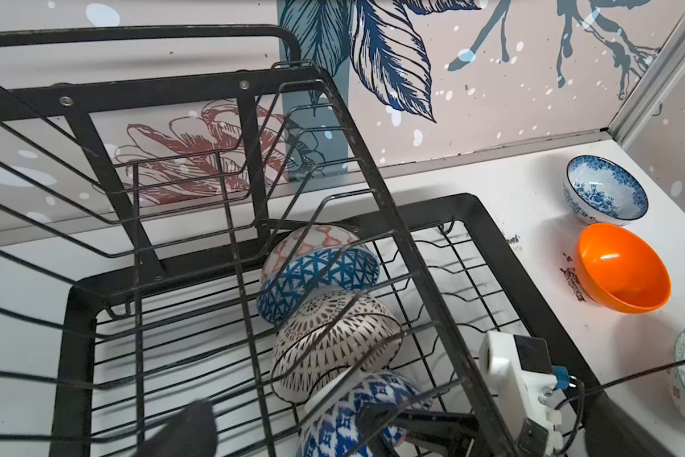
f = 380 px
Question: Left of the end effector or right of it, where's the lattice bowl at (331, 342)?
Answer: left

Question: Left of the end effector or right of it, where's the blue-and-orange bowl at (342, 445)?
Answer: left

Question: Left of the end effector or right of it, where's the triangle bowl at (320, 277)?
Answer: left

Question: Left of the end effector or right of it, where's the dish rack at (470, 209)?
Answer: right

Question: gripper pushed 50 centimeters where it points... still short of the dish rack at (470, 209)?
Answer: no

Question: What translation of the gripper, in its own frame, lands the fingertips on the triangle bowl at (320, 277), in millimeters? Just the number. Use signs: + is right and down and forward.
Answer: [-64, 111, 193]

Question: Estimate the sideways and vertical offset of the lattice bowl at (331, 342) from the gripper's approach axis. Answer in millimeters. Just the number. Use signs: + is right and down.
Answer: [-50, 137]

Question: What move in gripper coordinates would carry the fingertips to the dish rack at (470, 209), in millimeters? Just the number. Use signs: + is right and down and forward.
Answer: [92, 143, 361]

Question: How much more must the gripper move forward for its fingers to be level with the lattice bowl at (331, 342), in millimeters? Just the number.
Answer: 153

